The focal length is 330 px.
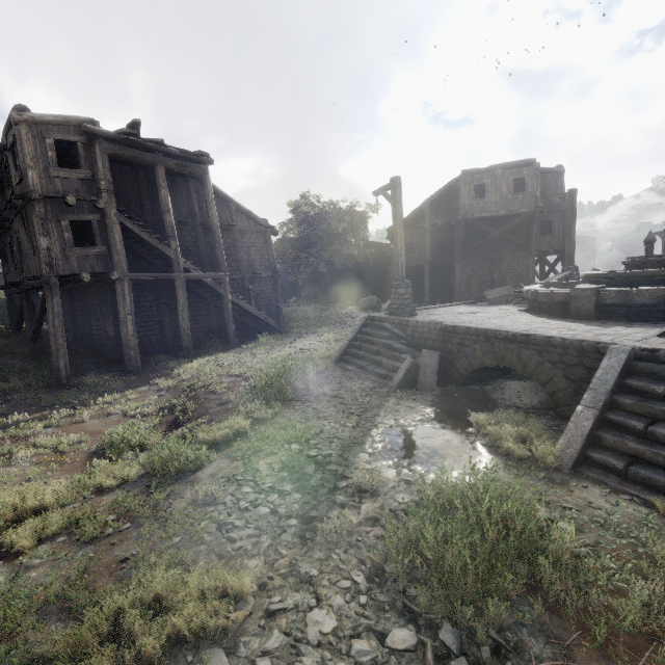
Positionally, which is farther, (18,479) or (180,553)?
(18,479)

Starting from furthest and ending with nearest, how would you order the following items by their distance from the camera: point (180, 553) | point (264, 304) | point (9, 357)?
1. point (264, 304)
2. point (9, 357)
3. point (180, 553)

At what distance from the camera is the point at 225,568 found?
3633 millimetres

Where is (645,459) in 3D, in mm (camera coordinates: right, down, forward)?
(4177, 1697, 4434)

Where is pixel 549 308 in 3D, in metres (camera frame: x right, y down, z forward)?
(6.23, -0.70, 9.56)

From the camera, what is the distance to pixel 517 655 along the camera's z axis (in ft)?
8.57

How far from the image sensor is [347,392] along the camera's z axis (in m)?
8.98

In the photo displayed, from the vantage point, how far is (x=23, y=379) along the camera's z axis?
1266cm

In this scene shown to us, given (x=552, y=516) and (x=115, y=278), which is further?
(x=115, y=278)

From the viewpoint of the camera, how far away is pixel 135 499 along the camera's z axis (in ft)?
16.0

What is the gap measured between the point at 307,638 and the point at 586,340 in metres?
6.11

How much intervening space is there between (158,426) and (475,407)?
27.1ft

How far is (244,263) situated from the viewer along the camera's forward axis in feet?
66.3

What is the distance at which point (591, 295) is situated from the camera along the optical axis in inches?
324

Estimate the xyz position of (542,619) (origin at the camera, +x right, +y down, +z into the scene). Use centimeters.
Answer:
(181, 247, 286)

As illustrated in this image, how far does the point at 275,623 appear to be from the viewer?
3.00 metres

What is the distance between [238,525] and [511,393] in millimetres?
6728

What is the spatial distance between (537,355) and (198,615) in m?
6.80

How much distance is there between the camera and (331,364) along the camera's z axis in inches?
471

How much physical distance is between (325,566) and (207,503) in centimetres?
211

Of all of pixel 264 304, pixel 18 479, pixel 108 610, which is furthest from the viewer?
pixel 264 304

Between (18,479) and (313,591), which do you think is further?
(18,479)

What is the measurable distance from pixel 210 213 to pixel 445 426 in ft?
49.2
